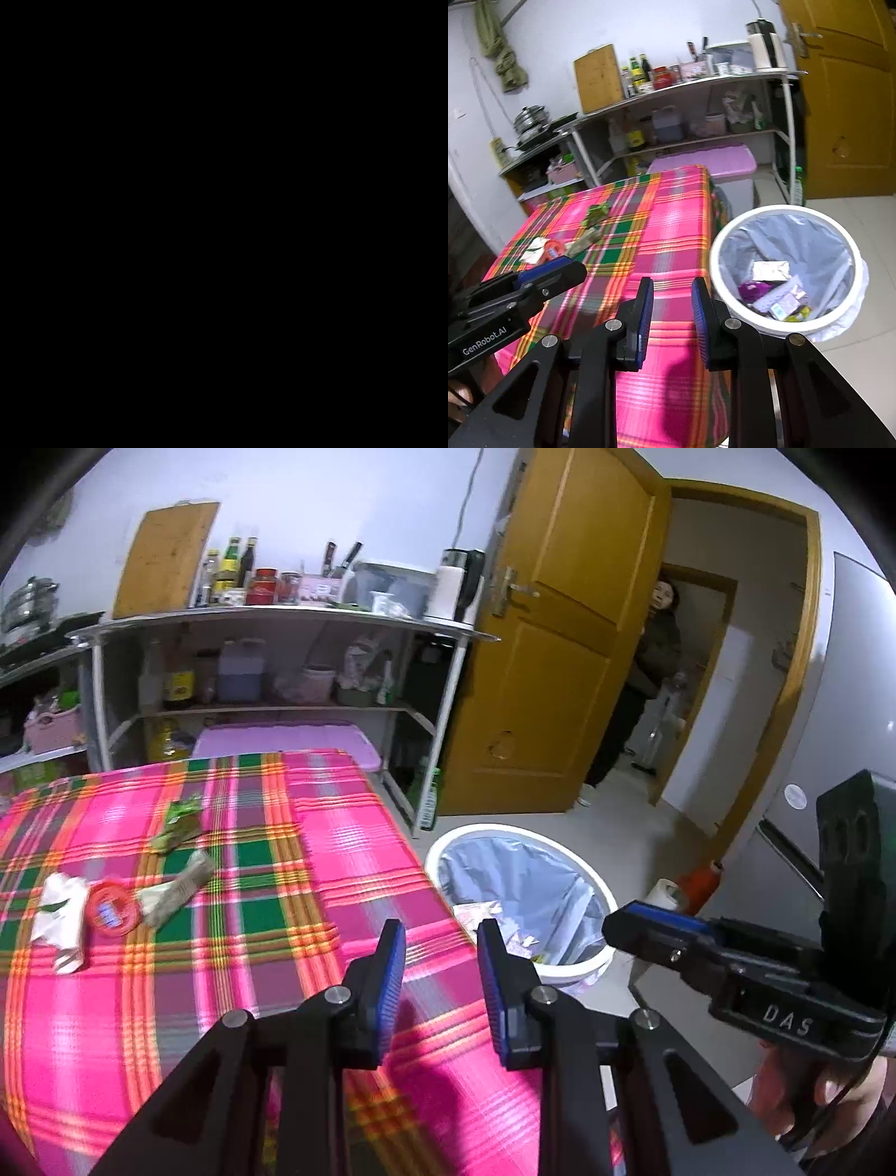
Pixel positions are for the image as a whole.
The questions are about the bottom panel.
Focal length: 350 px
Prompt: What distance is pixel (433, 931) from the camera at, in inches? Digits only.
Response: 10

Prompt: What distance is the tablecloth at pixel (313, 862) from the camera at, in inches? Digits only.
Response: 12

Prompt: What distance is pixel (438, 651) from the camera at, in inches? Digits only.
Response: 47

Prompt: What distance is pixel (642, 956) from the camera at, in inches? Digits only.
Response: 5

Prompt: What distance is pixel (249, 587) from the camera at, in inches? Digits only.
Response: 29

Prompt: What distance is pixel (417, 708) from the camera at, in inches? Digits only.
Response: 47

